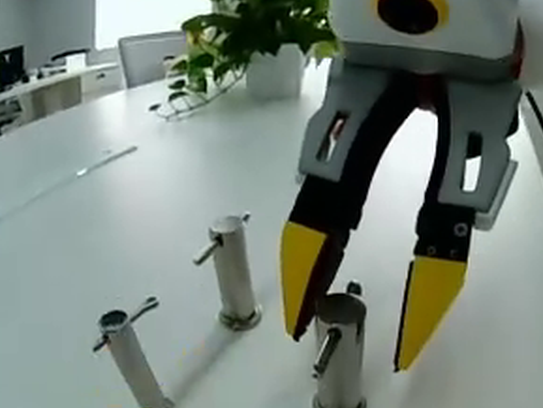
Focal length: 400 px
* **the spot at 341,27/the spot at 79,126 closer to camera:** the spot at 341,27
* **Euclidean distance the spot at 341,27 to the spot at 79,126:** 0.80m
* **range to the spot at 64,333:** 0.23m
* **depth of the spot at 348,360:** 0.15m
